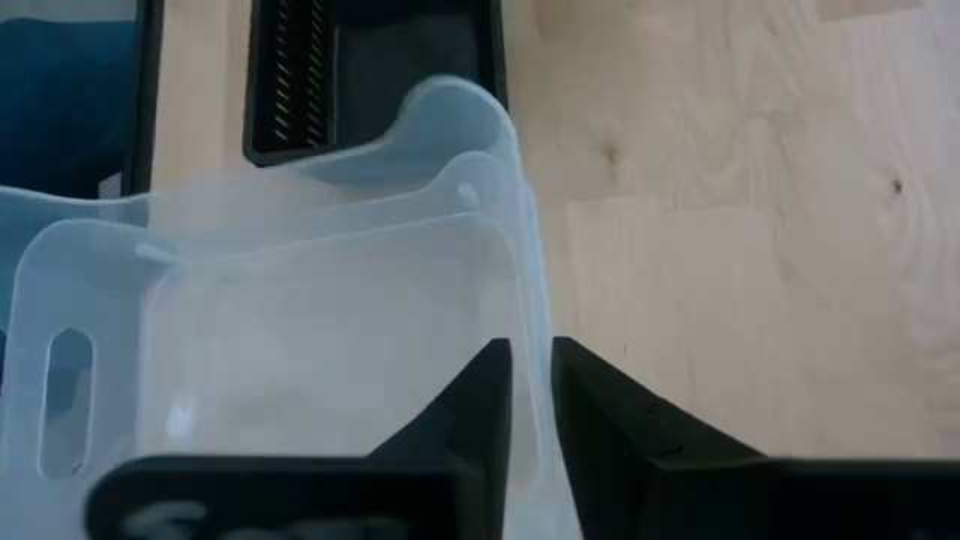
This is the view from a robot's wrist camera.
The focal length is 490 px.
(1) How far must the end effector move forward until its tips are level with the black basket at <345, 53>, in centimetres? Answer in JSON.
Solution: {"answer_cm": 20.9}
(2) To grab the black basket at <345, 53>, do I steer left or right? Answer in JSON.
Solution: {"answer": "left"}
